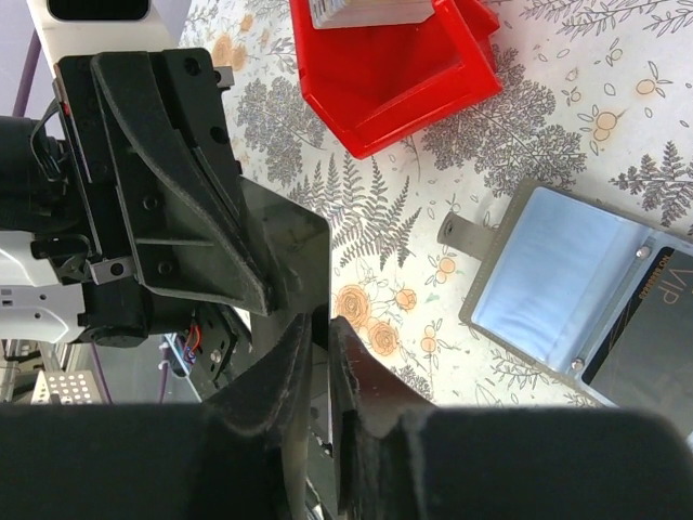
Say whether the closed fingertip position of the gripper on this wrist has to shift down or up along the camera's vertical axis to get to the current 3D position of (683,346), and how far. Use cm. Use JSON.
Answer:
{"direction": "down", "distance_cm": 2.2}

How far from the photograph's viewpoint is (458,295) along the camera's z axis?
33.7 centimetres

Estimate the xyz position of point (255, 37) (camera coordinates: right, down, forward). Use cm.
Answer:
(-10.1, -24.5, 51.2)

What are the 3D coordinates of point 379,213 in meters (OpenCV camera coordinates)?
(0.026, -0.038, 0.387)

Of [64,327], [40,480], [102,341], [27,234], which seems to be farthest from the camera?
[102,341]

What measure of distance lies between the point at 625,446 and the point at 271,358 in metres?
0.08

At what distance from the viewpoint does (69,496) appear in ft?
0.10

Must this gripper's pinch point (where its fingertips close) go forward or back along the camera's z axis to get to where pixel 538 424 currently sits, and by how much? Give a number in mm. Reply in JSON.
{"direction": "back", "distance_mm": 116}

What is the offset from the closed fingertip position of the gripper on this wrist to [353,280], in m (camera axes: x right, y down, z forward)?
(0.014, -0.003, 0.255)

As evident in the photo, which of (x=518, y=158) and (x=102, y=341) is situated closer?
(x=518, y=158)

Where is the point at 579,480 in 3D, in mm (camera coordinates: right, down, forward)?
(15, 14, 31)

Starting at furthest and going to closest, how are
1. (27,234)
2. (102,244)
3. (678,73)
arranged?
(27,234) → (678,73) → (102,244)

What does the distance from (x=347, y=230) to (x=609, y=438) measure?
38.1cm

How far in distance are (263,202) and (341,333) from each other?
2.58 inches

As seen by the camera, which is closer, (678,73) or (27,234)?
(678,73)

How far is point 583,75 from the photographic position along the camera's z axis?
28.5cm

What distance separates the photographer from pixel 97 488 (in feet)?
0.10

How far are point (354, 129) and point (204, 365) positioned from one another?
0.35 metres

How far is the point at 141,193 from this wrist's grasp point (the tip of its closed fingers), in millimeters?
103

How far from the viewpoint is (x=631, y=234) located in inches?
10.16

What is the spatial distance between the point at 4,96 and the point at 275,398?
696mm

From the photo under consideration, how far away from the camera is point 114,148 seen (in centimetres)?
18.6

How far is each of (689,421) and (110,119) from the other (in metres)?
0.30

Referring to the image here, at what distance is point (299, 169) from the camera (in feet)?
1.49

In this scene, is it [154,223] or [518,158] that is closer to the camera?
[154,223]

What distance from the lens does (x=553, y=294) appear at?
28.1 centimetres

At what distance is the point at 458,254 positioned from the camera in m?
0.34
